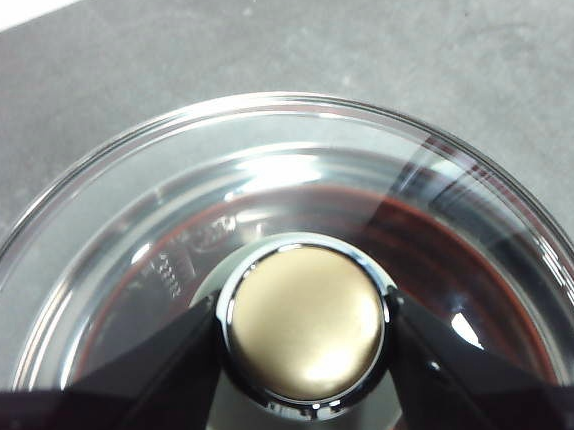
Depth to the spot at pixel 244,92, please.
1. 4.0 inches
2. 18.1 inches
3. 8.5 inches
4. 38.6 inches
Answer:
2
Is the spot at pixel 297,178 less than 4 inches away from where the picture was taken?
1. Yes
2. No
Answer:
2
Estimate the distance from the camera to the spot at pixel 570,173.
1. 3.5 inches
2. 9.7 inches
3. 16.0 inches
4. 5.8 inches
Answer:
3
